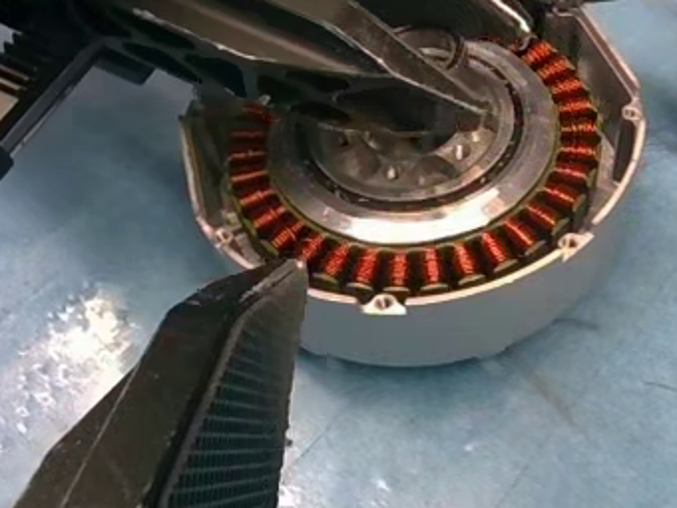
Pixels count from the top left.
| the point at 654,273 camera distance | 166 millimetres |
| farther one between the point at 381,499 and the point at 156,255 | The point at 156,255 |
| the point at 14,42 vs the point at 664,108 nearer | The point at 14,42 |
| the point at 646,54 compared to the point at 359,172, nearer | The point at 359,172 |
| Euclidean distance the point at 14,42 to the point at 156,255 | 55 millimetres |
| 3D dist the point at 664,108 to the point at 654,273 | 50 millimetres |
